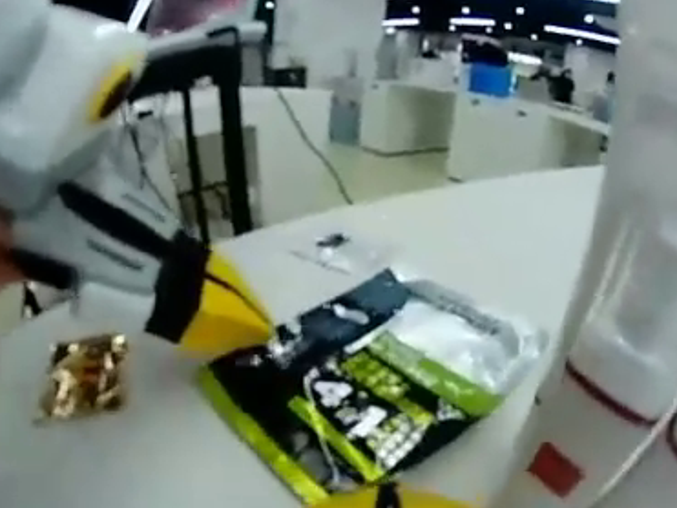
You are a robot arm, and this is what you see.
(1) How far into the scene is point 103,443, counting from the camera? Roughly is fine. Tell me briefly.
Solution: Point 103,443 appears at a camera distance of 0.14 m.
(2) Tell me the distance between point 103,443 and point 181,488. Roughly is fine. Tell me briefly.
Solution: The distance of point 103,443 from point 181,488 is about 0.05 m.
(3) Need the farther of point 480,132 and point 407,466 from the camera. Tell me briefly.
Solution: Between point 480,132 and point 407,466, the one lying at greater depth is point 480,132.
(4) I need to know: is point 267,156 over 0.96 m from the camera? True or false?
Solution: True
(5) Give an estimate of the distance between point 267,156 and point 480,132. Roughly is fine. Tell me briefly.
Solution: The direct distance between point 267,156 and point 480,132 works out to 1.52 m.
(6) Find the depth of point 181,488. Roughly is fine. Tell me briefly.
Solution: Along the camera's viewing axis, point 181,488 is 0.13 m out.
